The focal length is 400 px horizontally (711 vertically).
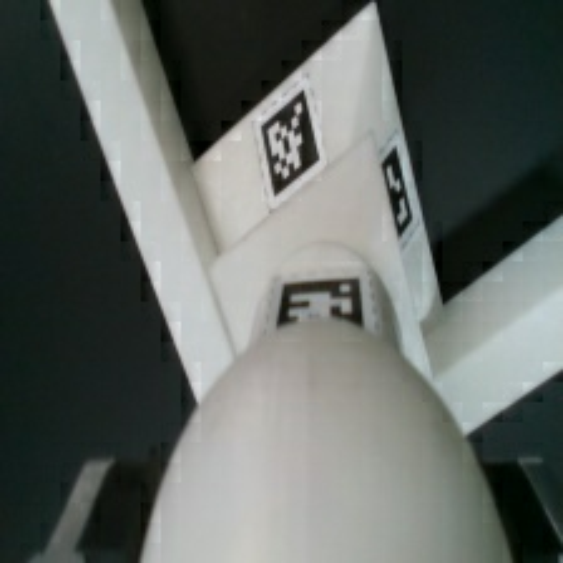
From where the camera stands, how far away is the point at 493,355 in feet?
0.527

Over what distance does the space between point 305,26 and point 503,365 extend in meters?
0.113

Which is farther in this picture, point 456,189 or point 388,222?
point 456,189

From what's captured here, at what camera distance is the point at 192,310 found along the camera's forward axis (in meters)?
0.163

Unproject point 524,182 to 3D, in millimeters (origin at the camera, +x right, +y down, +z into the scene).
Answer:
(106, -24, 177)

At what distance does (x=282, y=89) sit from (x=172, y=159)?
4.8cm

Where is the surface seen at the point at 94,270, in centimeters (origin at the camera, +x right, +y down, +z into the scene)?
(-9.4, -0.2, 19.5)

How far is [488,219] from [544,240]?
0.076 ft

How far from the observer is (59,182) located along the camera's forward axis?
0.187 m

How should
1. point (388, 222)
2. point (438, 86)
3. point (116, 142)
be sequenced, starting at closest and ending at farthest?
1. point (388, 222)
2. point (116, 142)
3. point (438, 86)

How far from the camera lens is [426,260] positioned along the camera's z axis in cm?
17.5

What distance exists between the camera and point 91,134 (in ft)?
0.598

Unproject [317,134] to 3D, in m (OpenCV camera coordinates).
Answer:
(0.013, -0.032, 0.159)

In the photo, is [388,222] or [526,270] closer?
[388,222]

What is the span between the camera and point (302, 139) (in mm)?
161

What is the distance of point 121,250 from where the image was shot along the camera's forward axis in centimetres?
19.3

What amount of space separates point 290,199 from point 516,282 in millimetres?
109

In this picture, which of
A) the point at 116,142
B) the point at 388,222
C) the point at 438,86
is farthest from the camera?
the point at 438,86

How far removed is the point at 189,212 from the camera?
161 mm

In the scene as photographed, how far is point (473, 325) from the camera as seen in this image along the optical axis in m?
0.170

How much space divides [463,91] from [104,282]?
174mm

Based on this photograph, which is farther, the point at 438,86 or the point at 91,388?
the point at 91,388

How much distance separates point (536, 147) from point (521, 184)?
11 mm
